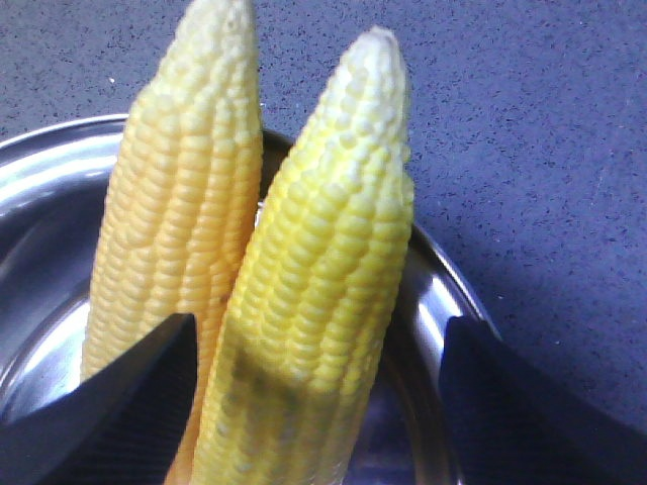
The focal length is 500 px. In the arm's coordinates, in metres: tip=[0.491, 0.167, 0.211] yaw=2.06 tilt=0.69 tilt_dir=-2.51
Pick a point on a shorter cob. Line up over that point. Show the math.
Shorter cob: pixel (313, 300)
Going straight down, the gripper lands at: (328, 357)
Gap right in the picture ≈ -0.003 m
Gap up in the picture ≈ 0.013 m
Picture right, in the arm's axes = (cos(yaw), sin(yaw)) = (cos(2.06), sin(2.06)) = (-0.470, 0.883)
Picture up, in the arm's axes = (-sin(yaw), cos(yaw)) = (-0.883, -0.470)
Move = gap right · picture right + gap up · picture up = -0.003 · (-0.470, 0.883) + 0.013 · (-0.883, -0.470) = (-0.010, -0.009) m
Target = tip + move = (0.491, 0.167) + (-0.010, -0.009) = (0.481, 0.158) m
Distance to move = √((-0.010)² + (-0.009)²) = 0.013 m
Lined up already (within 0.02 m)? 0.013 < 0.02, so yes
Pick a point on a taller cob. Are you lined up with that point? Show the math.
Taller cob: pixel (183, 191)
Going straight down, the gripper lands at: (328, 357)
Gap right in the picture ≈ -0.039 m
Gap up in the picture ≈ 0.043 m
Picture right, in the arm's axes = (cos(yaw), sin(yaw)) = (cos(2.06), sin(2.06)) = (-0.470, 0.883)
Picture up, in the arm's axes = (-sin(yaw), cos(yaw)) = (-0.883, -0.470)
Move = gap right · picture right + gap up · picture up = -0.039 · (-0.470, 0.883) + 0.043 · (-0.883, -0.470) = (-0.020, -0.055) m
Target = tip + move = (0.491, 0.167) + (-0.020, -0.055) = (0.471, 0.112) m
Distance to move = √((-0.020)² + (-0.055)²) = 0.059 m
Lined up (within 0.02 m)? 0.059 ≥ 0.02, so no
